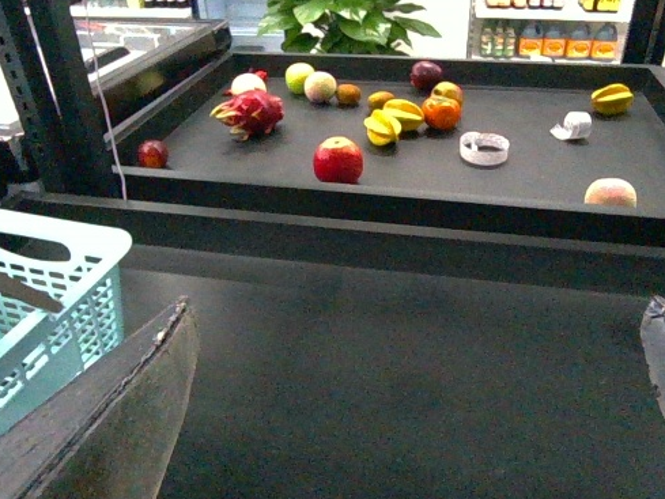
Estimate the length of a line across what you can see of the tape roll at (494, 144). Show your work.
Physical size ≈ 9.5 cm
Edges: (460, 148), (508, 151)
Size in the image = √((508 - 460)² + (151 - 148)²) = 48 px
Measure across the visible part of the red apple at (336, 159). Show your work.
Physical size ≈ 9.0 cm
Edges: (313, 159), (362, 159)
Size in the image = 362 - 313 = 49 px
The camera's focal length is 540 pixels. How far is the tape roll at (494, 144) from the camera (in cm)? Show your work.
Depth = focal length · physical size / size in the image = 540 · 9.5 / 48 = 106.9 cm
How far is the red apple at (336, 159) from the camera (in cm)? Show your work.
Depth = focal length · physical size / size in the image = 540 · 9.0 / 49 = 99.2 cm
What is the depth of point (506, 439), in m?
0.564
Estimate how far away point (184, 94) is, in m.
1.287
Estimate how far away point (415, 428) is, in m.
0.576
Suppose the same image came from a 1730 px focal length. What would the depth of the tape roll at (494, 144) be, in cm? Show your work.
Depth = focal length · physical size / size in the image = 1730 · 9.5 / 48 = 342.4 cm
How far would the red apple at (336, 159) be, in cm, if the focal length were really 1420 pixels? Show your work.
Depth = focal length · physical size / size in the image = 1420 · 9.0 / 49 = 260.8 cm
